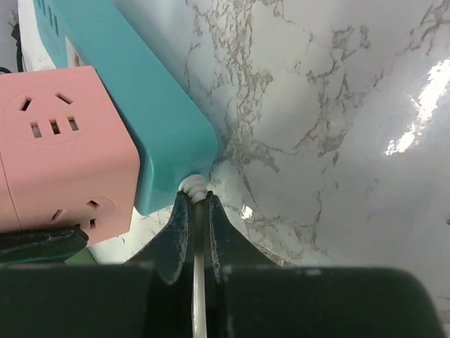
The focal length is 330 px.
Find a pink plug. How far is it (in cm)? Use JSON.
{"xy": [36, 150], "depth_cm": 11.0}
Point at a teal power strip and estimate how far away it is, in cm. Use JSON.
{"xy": [82, 29], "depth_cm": 16.2}
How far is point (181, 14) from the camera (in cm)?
16.0
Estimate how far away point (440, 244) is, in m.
0.089
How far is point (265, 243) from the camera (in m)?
0.143
